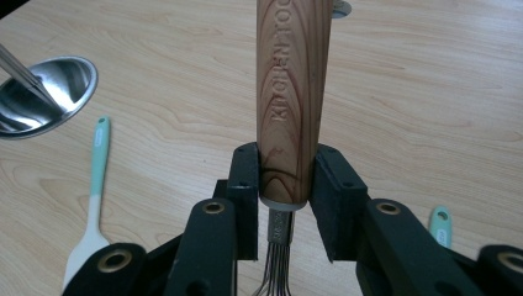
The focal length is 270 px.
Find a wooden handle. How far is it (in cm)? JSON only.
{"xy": [292, 20], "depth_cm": 7.9}
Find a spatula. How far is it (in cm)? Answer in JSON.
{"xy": [93, 242], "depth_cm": 23.4}
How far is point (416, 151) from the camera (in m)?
0.253
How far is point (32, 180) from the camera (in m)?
0.282
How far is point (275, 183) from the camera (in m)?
0.094
